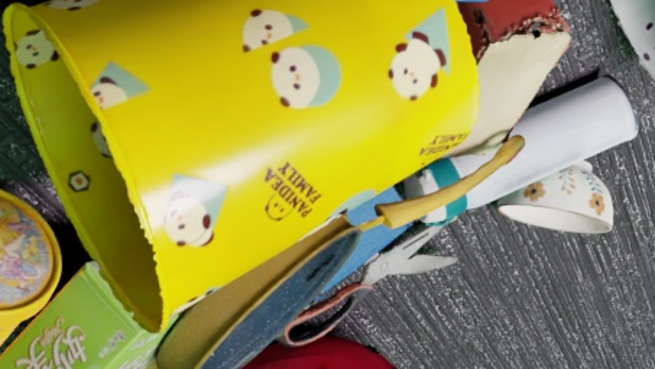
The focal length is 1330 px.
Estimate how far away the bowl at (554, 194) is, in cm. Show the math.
Opposite edges: (497, 202), (612, 202)
Actual size parallel to the image plane ≈ 11.4 cm
Apparent size = 612 - 497 = 115 px
Depth = focal length * actual size / apparent size = 1330 * 11.4 / 115 = 131.8 cm
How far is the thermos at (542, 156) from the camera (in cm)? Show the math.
Opposite edges: (411, 197), (628, 98)
Actual size parallel to the image plane ≈ 22.2 cm
Apparent size = sqrt((628 - 411)^2 + (197 - 98)^2) = 239 px
Depth = focal length * actual size / apparent size = 1330 * 22.2 / 239 = 123.5 cm
